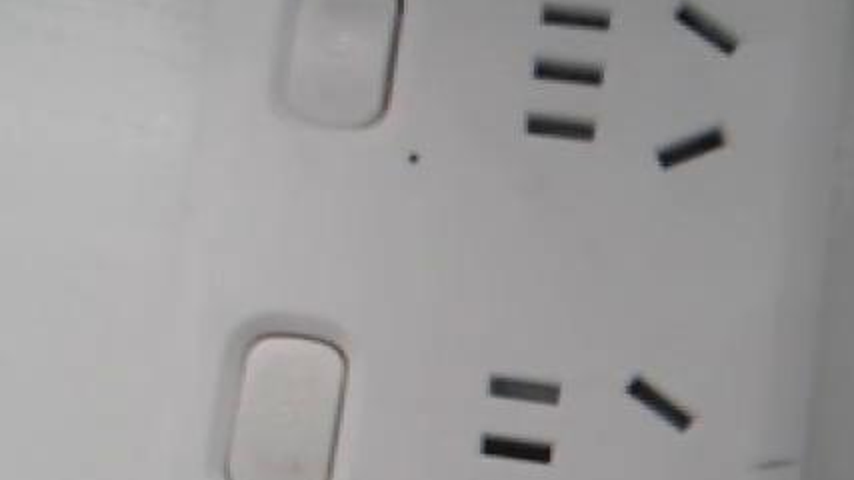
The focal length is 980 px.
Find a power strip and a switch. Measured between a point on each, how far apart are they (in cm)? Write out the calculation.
Power strip: pixel (473, 471), depth ≈ 9.8 cm
Switch: pixel (349, 15), depth ≈ 10.7 cm
Difference in the image plane ≈ 5.0 cm
Depth difference = 10.7 - 9.8 = 0.9 cm
Straight-line distance = √(difference in the image plane² + depth difference²) = √(5.0² + 0.9²) = 5.1 cm
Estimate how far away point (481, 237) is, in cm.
10.2
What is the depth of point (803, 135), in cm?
10.4
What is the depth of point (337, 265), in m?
0.102
